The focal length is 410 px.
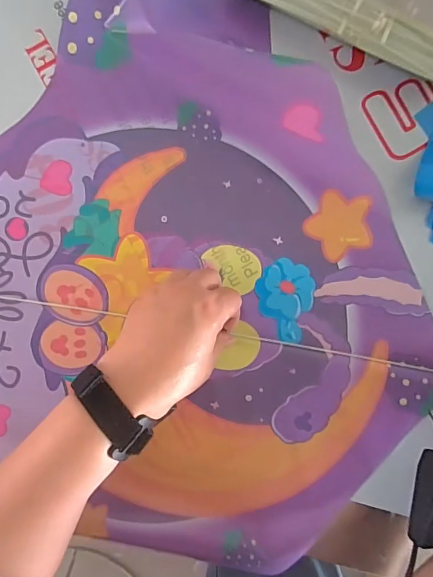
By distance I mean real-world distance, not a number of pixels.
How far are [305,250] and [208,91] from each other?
0.165m

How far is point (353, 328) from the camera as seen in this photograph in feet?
1.284

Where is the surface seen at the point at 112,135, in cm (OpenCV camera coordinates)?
(-9.9, -13.9, 37.3)

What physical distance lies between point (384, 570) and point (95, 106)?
1.618 ft

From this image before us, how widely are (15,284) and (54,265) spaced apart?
0.039 meters

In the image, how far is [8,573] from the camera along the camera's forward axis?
0.231 meters

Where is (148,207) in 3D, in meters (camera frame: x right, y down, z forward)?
(-0.066, -0.073, 0.372)

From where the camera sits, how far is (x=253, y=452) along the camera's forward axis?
1.207ft

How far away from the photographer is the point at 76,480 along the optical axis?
0.249 m

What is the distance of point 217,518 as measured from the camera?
0.351 meters

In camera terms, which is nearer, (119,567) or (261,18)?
(261,18)

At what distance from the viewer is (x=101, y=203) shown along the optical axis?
1.203 ft

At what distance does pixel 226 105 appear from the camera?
377 millimetres

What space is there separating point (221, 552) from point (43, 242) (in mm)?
313

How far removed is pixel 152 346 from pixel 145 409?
42 millimetres

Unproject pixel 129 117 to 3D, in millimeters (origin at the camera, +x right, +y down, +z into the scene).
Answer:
(-84, -156, 377)

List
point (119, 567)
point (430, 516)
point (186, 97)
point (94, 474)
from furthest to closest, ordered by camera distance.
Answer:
point (119, 567)
point (186, 97)
point (430, 516)
point (94, 474)

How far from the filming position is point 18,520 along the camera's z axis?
9.26 inches

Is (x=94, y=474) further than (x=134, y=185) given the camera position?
No

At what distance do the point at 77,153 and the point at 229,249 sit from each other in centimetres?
16.3

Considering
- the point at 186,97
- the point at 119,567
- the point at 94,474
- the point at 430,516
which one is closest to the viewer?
the point at 94,474

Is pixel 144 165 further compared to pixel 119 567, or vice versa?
pixel 119 567

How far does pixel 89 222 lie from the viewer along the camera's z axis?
363 millimetres
